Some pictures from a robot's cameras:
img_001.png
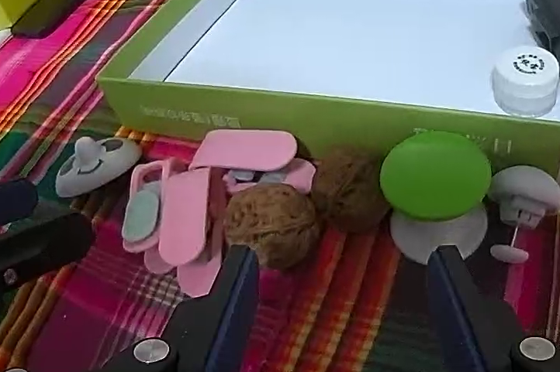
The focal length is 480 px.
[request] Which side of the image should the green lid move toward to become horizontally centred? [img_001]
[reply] left
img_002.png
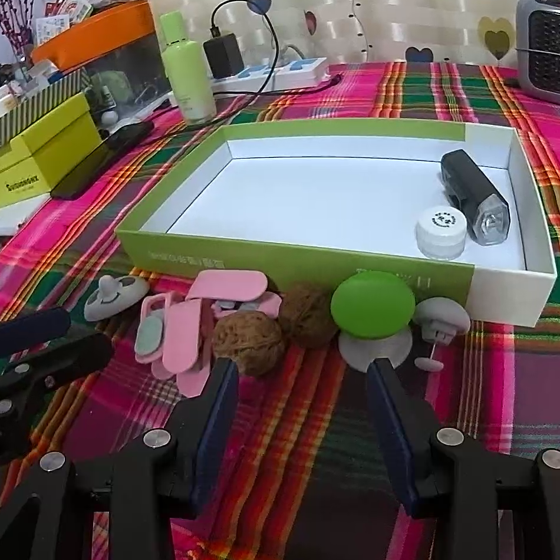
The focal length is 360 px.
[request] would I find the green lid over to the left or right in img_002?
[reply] right
